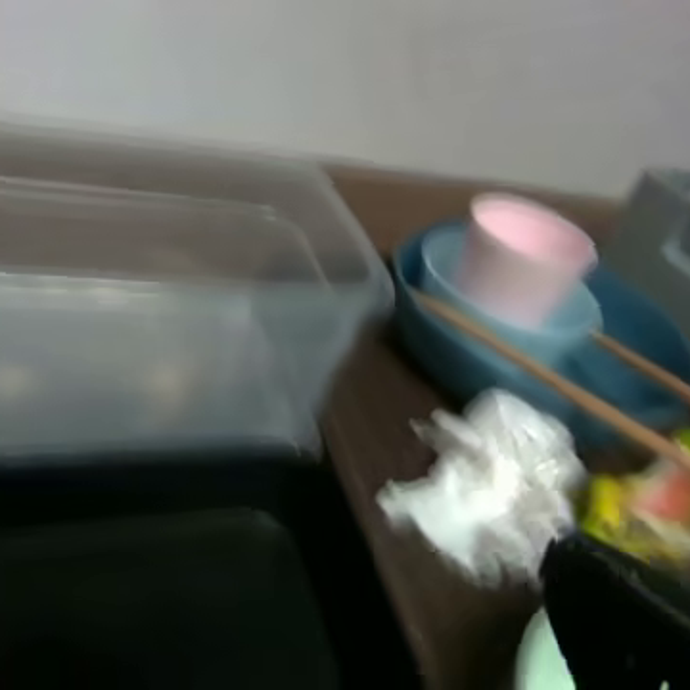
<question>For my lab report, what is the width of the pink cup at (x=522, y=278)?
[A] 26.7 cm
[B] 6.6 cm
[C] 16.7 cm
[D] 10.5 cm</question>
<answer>[B]</answer>
